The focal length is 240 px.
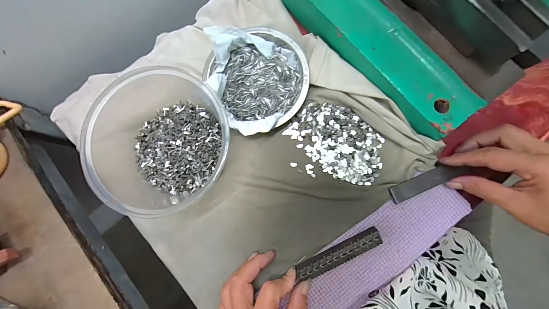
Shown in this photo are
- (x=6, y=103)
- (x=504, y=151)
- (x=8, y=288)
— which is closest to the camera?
(x=504, y=151)

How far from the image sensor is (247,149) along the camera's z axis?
0.294 m

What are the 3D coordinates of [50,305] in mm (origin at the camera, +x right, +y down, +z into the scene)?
(-236, 159, 257)

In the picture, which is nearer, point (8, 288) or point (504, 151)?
point (504, 151)

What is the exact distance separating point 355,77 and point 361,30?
4.8cm

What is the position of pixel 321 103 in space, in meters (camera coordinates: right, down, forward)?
(0.056, -0.060, 0.290)

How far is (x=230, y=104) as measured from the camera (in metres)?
0.297

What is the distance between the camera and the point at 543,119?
0.940ft

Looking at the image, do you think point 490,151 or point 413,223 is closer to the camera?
point 490,151

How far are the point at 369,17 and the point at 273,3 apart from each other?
12.6 centimetres

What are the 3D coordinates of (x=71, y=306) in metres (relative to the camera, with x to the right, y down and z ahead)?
(-0.212, 0.159, 0.256)

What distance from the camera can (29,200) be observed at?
27.1 centimetres

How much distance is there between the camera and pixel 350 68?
0.278 m

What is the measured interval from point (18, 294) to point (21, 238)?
5.7cm

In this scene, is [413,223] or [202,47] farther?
[202,47]

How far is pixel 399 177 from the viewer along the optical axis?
0.275 metres

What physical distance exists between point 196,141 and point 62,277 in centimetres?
20.0

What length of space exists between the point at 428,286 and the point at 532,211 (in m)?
0.131

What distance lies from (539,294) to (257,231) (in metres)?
1.222

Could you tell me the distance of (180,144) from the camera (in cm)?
27.2

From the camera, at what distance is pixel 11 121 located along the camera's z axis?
0.970 ft

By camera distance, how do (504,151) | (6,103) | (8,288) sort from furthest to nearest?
(6,103) → (8,288) → (504,151)

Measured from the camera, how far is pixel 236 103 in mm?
297
